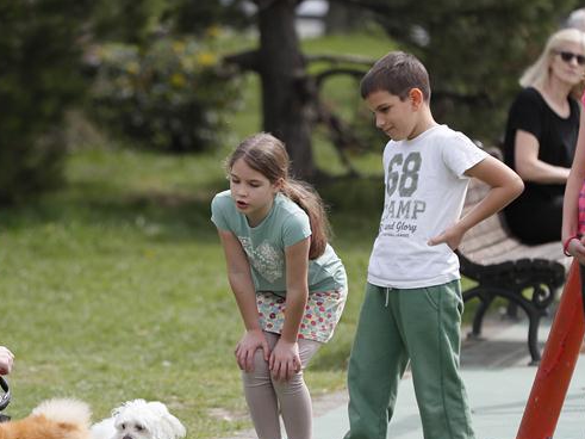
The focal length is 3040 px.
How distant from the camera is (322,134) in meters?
31.9

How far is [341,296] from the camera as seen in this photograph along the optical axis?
1155cm

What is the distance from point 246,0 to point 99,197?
12.3ft

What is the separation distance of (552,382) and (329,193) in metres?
19.0

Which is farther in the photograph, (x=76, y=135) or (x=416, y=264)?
(x=76, y=135)

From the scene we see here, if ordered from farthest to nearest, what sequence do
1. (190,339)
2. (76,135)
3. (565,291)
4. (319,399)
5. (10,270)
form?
1. (76,135)
2. (10,270)
3. (190,339)
4. (319,399)
5. (565,291)

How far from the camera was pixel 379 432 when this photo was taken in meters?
10.8

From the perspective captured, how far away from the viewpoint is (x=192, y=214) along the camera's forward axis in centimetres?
3103

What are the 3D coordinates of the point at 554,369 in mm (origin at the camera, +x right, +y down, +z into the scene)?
(1075, 613, 12483)

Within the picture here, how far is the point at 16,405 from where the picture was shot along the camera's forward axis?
49.4 ft

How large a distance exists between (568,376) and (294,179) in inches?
64.9

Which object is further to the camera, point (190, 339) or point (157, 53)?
point (157, 53)

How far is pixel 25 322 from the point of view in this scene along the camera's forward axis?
801 inches

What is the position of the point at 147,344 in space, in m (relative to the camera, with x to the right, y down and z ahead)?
(-0.92, 0.79, 19.19)

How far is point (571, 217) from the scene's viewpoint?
10498mm

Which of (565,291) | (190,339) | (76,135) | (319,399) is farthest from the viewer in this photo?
(76,135)

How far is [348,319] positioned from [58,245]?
692 cm

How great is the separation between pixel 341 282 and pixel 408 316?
1.16m

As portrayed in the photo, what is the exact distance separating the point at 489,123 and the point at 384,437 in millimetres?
16550

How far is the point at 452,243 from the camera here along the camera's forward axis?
1029 cm

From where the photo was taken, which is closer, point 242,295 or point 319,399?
point 242,295

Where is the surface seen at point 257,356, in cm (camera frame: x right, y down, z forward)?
(-13, 51, 1127)

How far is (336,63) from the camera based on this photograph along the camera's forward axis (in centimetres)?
3181
